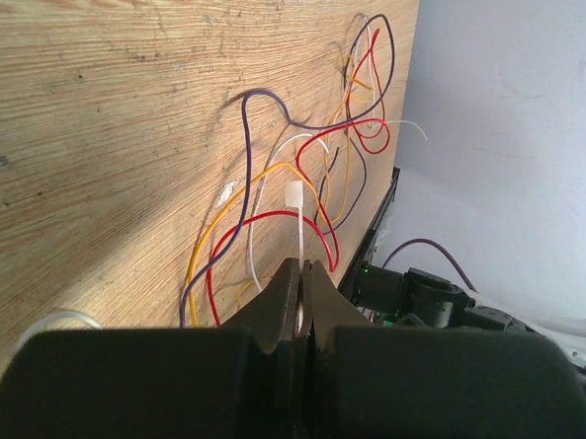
depth to the surface at [171, 112]	140 millimeters
depth to the surface at [221, 435]	31 millimeters
depth to the surface at [49, 372]	32 millimeters
depth to the surface at [360, 237]	555 millimeters
depth to the surface at [290, 15]	205 millimeters
